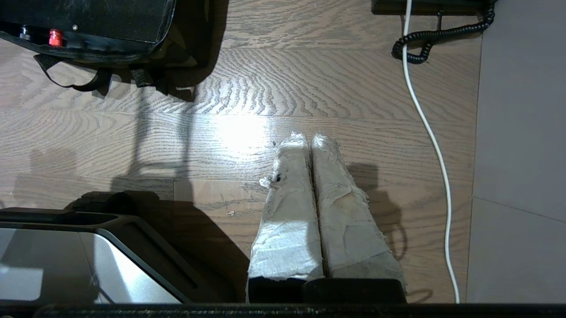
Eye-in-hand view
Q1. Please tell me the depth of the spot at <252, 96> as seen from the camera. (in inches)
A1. ~22 in

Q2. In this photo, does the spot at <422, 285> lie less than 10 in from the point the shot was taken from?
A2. No

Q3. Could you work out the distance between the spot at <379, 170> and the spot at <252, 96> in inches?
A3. ~12 in

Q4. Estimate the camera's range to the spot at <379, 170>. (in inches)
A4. ~22 in

